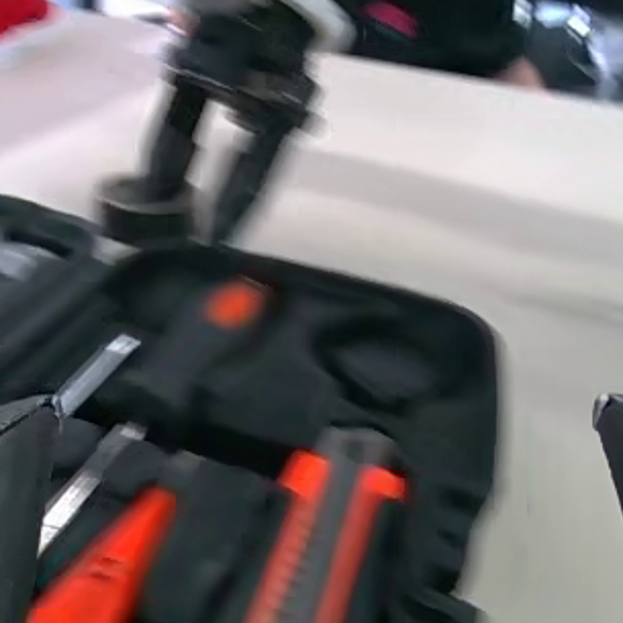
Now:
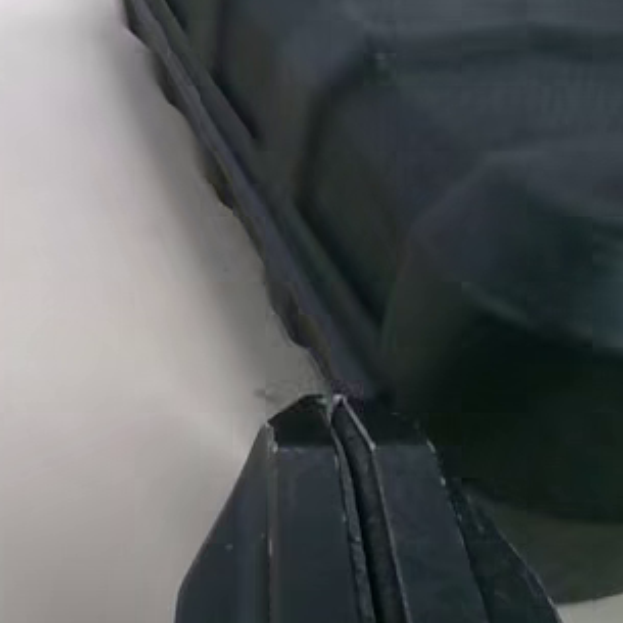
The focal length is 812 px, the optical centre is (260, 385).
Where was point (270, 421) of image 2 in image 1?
on the gripper
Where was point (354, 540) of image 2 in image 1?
on the gripper
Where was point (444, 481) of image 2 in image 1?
on the gripper
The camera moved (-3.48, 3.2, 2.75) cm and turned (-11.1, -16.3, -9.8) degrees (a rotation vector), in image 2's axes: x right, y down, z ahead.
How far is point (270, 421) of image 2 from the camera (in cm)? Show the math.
Same point in image 1: it moves with the camera, so can't triangulate
Depth ≈ 8.0 cm
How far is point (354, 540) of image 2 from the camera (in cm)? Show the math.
Same point in image 1: it moves with the camera, so can't triangulate
Depth ≈ 6.7 cm
